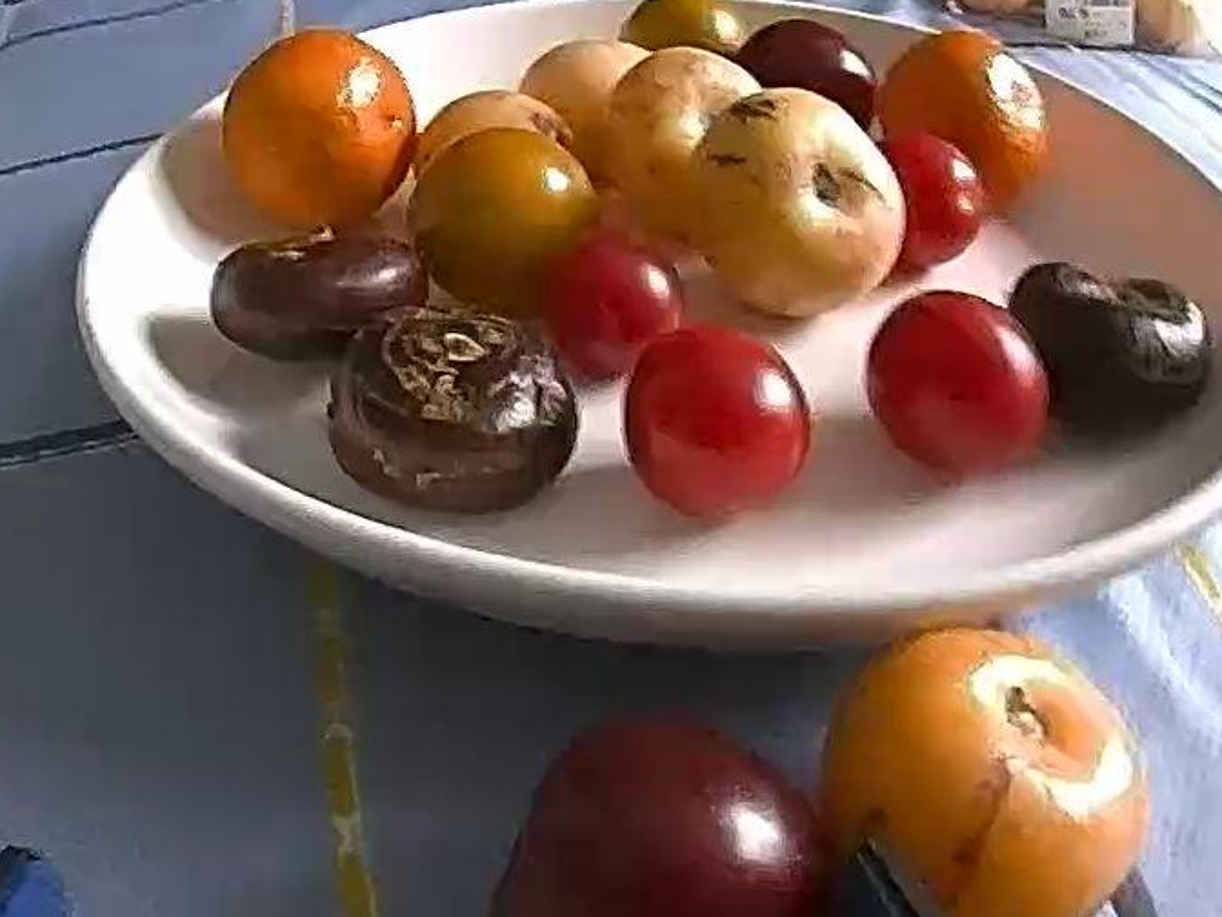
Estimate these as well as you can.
**Should the camera pan right to bring the white plate seen at (x=866, y=548) to the centre of the shot?**
yes

**If y grows downward from the top of the photo, does the orange fruit seen at (x=320, y=122) have a smaller y than the dark brown fruit seen at (x=451, y=410)?**
yes

**Which has less clearance from the photo's top edge, the dark brown fruit seen at (x=451, y=410) or the orange fruit seen at (x=320, y=122)?**
the orange fruit

